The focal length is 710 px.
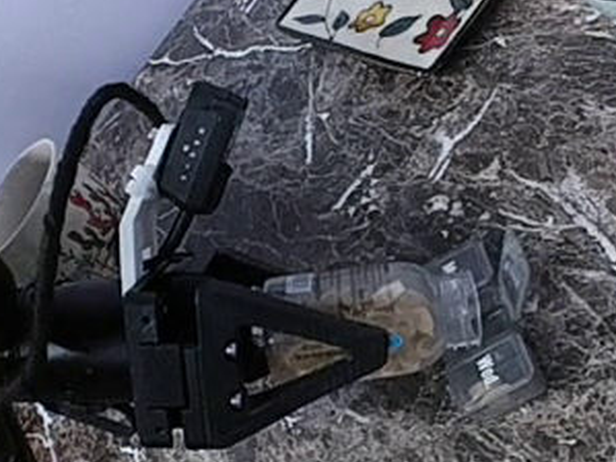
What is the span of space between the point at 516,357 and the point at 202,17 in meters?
0.570

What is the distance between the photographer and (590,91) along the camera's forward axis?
1.213 feet

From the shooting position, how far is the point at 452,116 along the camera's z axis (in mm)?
429

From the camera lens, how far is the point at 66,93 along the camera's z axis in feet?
2.559

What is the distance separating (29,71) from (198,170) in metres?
0.554

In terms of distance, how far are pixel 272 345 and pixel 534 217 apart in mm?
156

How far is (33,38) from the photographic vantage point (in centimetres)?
73.8

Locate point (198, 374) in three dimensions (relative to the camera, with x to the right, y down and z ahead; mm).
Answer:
(-43, 55, 266)

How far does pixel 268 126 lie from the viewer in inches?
21.71

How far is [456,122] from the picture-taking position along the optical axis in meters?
0.425

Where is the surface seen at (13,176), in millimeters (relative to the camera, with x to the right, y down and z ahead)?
(-215, -38, 484)

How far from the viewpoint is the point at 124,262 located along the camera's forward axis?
0.286 metres

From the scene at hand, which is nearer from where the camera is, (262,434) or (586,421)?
(586,421)

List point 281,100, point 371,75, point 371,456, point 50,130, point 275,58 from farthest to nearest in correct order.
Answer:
1. point 50,130
2. point 275,58
3. point 281,100
4. point 371,75
5. point 371,456

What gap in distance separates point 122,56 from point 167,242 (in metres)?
0.569

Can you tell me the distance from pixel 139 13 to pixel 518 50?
0.524 meters

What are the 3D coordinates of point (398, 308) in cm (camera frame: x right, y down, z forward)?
(3.8, 3.3, 29.4)

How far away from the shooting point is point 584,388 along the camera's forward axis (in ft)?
0.960

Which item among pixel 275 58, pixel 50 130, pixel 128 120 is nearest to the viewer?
pixel 275 58

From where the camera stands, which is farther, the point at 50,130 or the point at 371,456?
the point at 50,130

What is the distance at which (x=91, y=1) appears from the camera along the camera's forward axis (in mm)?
760

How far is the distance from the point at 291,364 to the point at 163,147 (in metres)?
0.104

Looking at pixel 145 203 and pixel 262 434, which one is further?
pixel 262 434
